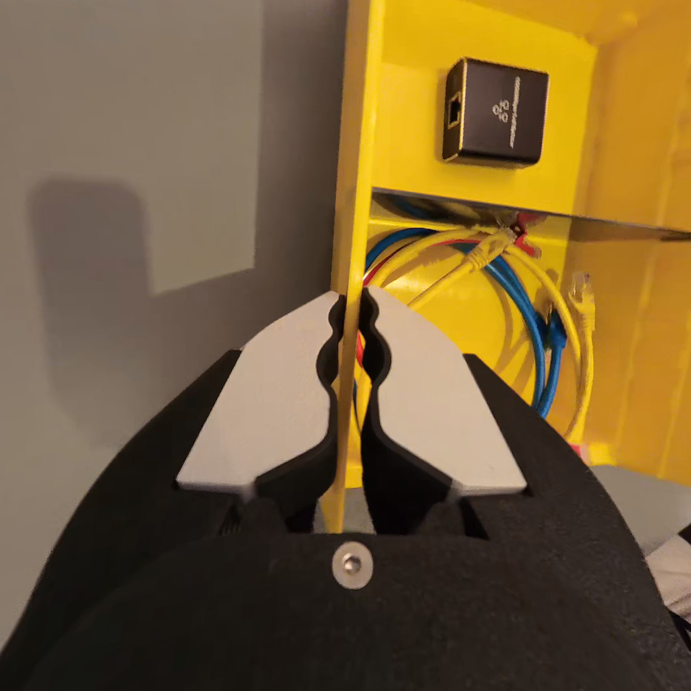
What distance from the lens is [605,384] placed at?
22.7 centimetres

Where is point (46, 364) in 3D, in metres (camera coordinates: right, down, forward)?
(-0.157, 0.008, 0.194)

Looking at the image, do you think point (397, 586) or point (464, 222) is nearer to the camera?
point (397, 586)

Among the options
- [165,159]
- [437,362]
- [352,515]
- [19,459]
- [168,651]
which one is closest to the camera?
[168,651]

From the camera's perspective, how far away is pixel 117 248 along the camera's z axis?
0.616 feet

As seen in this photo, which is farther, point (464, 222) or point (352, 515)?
point (352, 515)

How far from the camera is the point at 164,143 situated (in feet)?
0.591

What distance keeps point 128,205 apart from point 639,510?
471mm

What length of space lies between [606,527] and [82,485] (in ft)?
0.822

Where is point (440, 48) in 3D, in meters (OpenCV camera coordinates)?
(0.055, -0.171, 0.186)

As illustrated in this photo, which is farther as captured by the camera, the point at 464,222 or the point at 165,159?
the point at 464,222

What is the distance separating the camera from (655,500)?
334 mm

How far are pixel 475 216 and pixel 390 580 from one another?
19.0cm

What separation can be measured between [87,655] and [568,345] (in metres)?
0.271

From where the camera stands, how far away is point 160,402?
211 millimetres

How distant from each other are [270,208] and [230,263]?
39 mm

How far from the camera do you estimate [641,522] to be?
13.24 inches

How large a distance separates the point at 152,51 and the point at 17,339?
0.162 m

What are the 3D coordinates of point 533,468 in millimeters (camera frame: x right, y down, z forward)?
(36, 23, 68)

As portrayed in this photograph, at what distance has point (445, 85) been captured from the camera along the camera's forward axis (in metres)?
0.189

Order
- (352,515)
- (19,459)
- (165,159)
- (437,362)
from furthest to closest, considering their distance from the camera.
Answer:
(352,515) → (19,459) → (165,159) → (437,362)

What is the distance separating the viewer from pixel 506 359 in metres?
0.247

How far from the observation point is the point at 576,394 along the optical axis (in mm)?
242
